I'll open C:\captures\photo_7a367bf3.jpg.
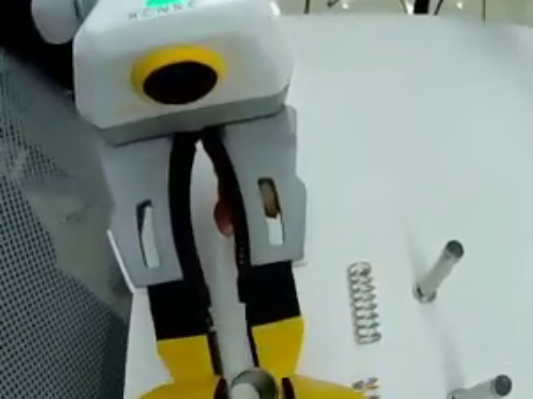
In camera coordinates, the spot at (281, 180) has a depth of 14.8 centimeters.
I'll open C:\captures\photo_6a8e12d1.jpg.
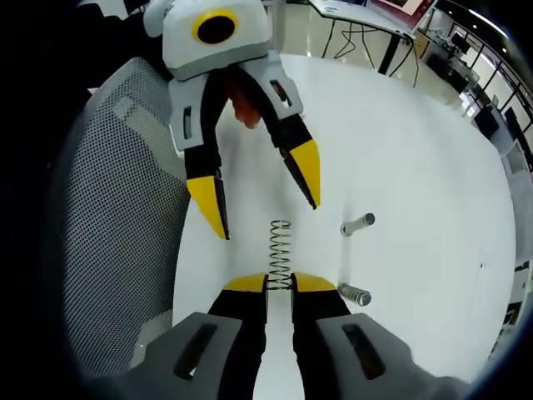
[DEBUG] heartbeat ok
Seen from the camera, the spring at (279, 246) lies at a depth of 19.2 centimeters.
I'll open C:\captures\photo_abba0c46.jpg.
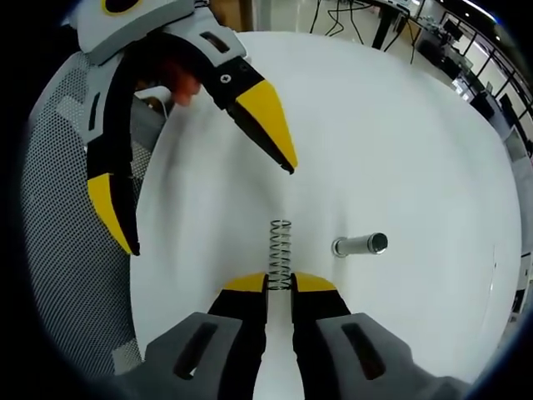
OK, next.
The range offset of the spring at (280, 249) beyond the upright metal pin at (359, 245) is 3.8 centimeters.
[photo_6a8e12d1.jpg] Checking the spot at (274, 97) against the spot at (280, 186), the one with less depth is the spot at (274, 97).
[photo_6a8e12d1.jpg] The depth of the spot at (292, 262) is 18.5 centimeters.
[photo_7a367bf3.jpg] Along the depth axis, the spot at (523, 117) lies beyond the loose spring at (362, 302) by 10.7 centimeters.
